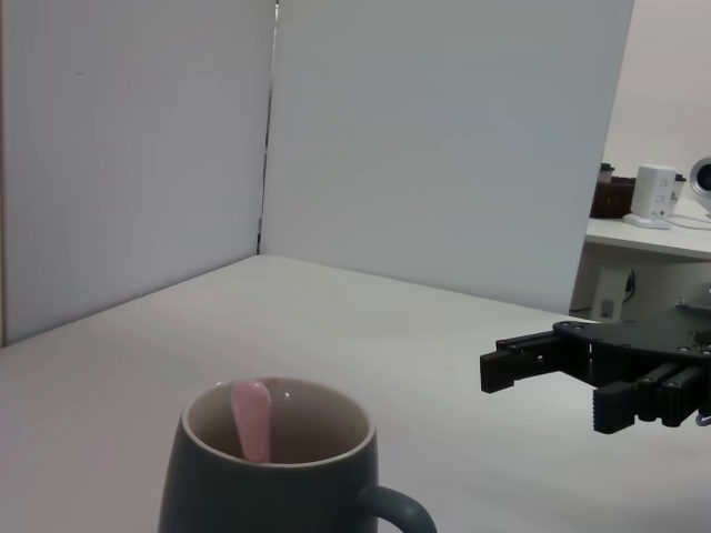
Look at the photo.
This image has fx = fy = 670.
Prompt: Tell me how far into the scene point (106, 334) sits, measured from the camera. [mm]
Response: The camera is 580 mm from point (106, 334).

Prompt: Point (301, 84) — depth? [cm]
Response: It's about 82.4 cm away.

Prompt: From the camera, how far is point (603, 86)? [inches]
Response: 27.9 in, roughly.

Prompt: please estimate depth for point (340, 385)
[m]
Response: Around 0.527 m.

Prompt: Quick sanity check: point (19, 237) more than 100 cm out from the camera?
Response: no

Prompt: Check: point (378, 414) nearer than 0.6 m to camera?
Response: yes

